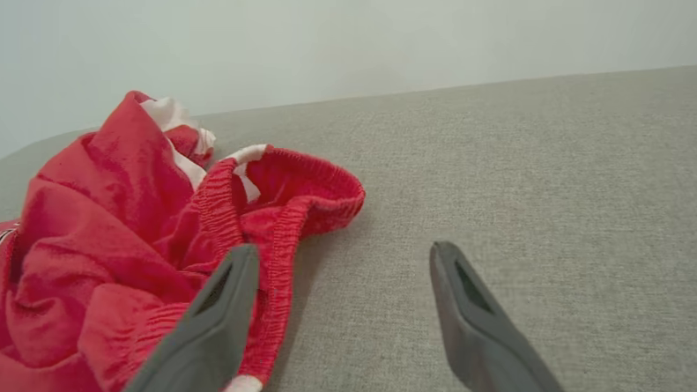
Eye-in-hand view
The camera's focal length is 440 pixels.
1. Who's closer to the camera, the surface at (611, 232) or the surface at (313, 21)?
The surface at (611, 232).
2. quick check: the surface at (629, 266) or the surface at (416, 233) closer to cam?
The surface at (629, 266).
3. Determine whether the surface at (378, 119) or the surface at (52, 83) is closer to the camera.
The surface at (378, 119).
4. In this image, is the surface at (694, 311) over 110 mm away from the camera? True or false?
True.
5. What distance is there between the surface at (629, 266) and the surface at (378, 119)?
239 mm.
